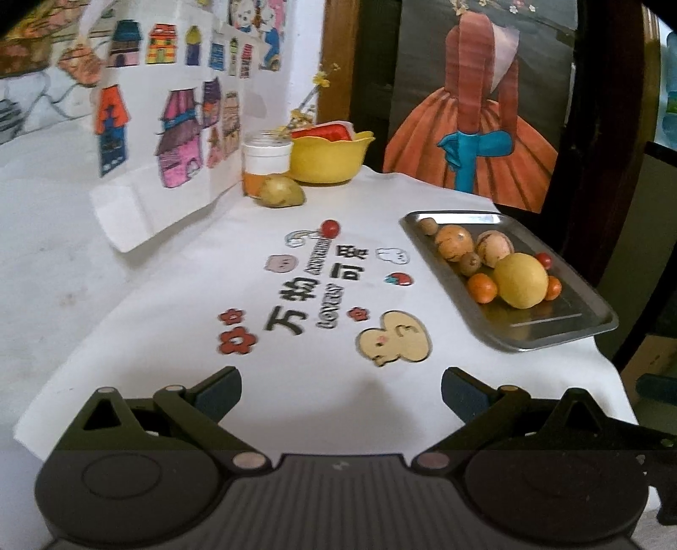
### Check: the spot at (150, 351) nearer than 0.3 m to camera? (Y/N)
Y.

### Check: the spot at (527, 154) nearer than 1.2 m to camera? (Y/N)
Y.

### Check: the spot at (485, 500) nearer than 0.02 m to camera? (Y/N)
N.

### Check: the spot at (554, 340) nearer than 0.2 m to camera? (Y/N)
N.

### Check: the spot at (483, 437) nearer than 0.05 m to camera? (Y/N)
N.

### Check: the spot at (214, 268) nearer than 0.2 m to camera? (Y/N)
N.

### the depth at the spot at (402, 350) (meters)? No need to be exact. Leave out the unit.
0.24

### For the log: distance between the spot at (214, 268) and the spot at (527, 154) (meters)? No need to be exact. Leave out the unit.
1.00

